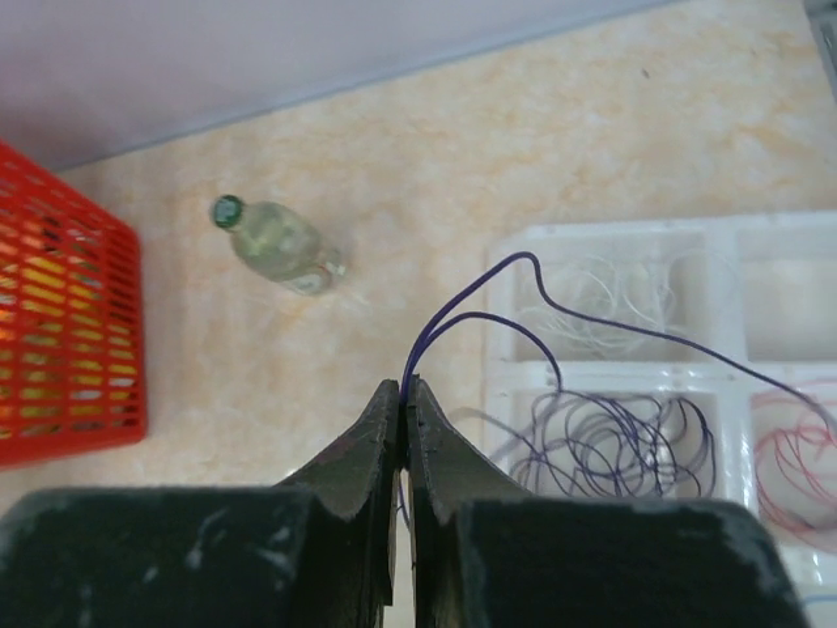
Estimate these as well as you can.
the red basket distance from viewpoint = 48.7 cm
breadth of the bottle = 6.2 cm
3D dist the red basket at column 71, row 304 to the white divided tray at column 629, row 274 = 52.2 cm
